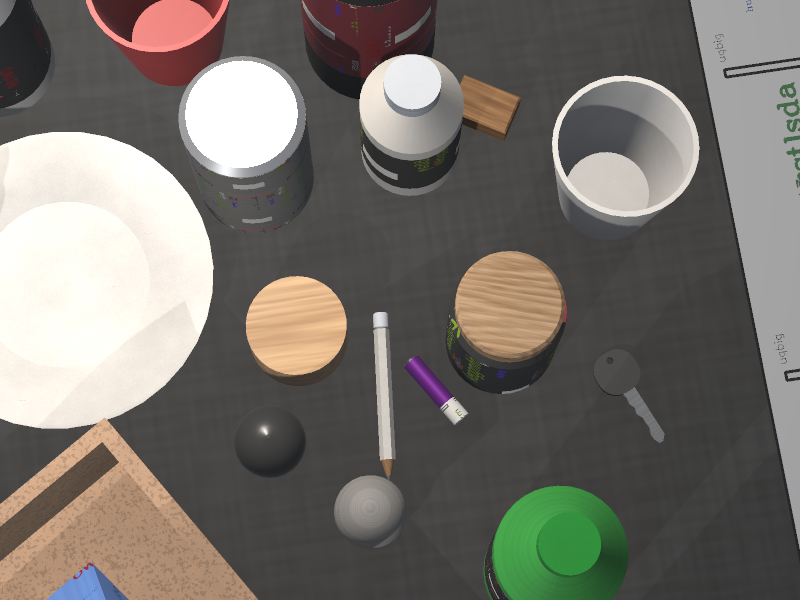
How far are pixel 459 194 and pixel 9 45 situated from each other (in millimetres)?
267

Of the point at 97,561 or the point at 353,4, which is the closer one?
the point at 353,4

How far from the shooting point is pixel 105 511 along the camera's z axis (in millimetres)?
1090

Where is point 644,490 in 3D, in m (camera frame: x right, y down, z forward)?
(0.136, 0.106, 1.097)

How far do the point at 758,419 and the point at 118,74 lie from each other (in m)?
0.419

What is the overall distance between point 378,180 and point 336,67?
0.230 feet

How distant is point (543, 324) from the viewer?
1.015m

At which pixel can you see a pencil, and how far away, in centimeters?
(384, 391), 110.0 centimeters

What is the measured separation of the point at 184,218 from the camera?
1.112 metres

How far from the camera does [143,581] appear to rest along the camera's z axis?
1081 mm

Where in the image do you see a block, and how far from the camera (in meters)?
(488, 108), 1.128 meters

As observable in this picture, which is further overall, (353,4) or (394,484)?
(394,484)

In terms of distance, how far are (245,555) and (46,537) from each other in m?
0.110

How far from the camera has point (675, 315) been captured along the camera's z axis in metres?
1.119

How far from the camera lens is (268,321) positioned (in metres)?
1.081

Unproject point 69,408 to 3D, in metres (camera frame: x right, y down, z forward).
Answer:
(-0.183, 0.060, 1.089)

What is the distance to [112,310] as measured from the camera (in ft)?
3.653

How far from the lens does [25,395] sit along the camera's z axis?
109.3 centimetres

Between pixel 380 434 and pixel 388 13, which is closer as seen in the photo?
pixel 388 13
